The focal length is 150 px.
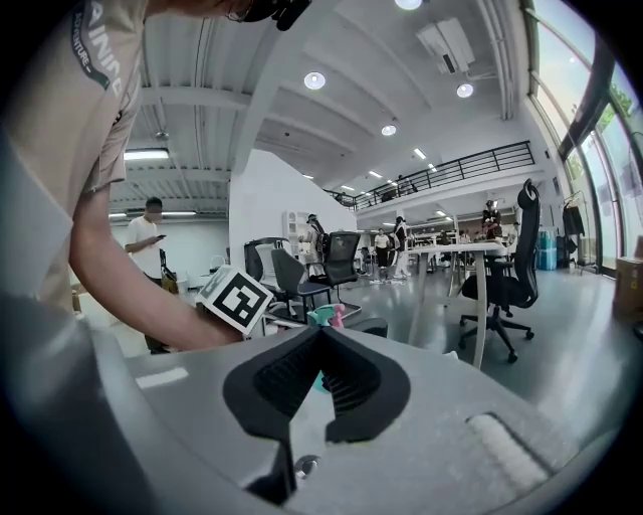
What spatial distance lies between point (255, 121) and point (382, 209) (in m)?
6.051

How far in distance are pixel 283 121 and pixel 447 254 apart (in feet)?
23.568

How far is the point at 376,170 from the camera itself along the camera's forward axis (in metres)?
7.374

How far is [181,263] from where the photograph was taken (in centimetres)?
394.8

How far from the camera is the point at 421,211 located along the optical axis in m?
5.776

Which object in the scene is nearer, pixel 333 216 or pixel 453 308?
pixel 453 308

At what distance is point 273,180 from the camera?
3.490m

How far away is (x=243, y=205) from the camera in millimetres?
2786

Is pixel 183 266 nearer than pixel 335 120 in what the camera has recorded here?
Yes

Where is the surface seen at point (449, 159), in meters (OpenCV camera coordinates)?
(4.598, -3.418, 4.000)

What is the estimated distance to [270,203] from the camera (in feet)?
11.094

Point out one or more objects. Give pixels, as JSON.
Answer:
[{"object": "bottle", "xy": [322, 318]}]

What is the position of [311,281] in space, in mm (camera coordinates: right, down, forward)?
(-113, 311, 1759)

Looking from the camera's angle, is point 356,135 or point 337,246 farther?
point 356,135

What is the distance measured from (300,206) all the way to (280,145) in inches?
165.65

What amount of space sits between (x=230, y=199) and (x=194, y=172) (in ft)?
3.484

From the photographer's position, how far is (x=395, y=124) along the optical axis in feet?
15.054

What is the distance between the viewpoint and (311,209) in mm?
4212
